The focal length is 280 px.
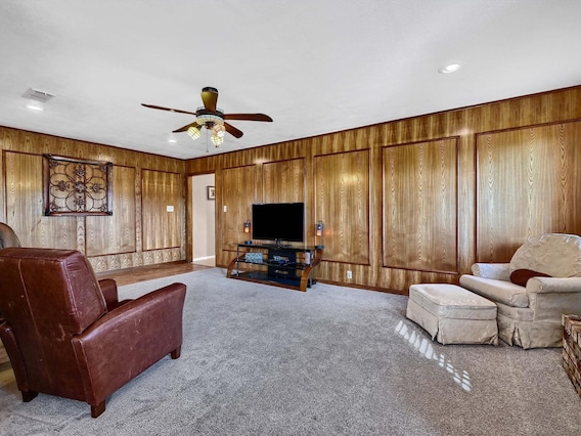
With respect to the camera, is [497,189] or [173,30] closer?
[173,30]

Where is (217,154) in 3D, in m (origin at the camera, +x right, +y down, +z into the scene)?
(-1.67, -1.45, 6.32)

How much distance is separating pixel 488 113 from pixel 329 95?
2.11 metres

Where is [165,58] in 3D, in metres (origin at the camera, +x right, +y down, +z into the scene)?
(-1.12, -1.41, 2.46)

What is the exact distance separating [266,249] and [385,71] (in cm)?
359

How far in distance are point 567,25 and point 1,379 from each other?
16.3 ft

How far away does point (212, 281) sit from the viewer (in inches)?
195

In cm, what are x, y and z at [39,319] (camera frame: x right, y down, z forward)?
(-142, 57, 154)

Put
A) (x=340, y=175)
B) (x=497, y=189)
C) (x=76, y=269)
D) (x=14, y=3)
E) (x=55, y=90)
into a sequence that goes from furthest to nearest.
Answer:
1. (x=340, y=175)
2. (x=497, y=189)
3. (x=55, y=90)
4. (x=14, y=3)
5. (x=76, y=269)

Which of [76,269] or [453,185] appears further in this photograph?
[453,185]

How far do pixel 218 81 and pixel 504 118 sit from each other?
138 inches

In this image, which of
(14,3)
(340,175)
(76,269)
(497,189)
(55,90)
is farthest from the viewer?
(340,175)

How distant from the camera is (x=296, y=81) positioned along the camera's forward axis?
9.68 feet

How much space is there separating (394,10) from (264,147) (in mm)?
3944

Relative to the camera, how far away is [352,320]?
320cm

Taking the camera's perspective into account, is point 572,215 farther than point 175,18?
Yes

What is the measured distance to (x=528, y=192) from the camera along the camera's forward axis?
136 inches

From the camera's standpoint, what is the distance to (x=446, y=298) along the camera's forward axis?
2697mm

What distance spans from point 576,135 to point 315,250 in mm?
3489

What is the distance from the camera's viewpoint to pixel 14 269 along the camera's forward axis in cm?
149

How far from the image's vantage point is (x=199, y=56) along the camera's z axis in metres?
2.44

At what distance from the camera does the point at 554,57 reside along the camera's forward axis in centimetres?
261

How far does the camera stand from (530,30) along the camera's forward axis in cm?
219
